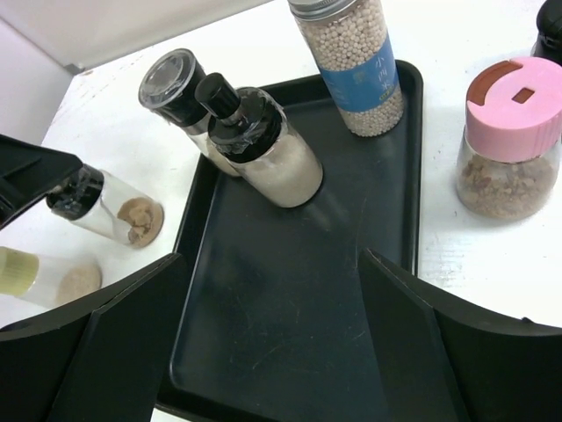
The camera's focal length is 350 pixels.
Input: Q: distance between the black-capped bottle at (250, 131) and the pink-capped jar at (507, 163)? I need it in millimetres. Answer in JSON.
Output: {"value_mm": 166}
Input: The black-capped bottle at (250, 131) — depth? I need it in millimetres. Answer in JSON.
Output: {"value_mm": 252}
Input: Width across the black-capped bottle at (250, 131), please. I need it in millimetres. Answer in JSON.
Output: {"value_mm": 58}
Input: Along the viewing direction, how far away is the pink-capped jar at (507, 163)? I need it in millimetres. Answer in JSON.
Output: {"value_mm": 196}
